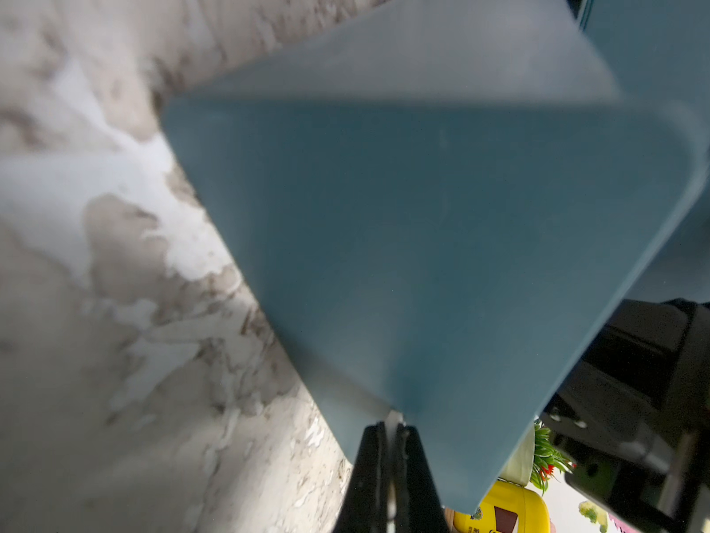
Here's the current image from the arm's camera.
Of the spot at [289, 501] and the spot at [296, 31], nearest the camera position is the spot at [296, 31].
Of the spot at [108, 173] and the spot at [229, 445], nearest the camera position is the spot at [108, 173].
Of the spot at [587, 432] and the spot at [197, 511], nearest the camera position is the spot at [197, 511].
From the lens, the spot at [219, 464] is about 7.4 centimeters away.
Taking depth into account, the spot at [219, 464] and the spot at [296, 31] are 10.0 centimeters apart.
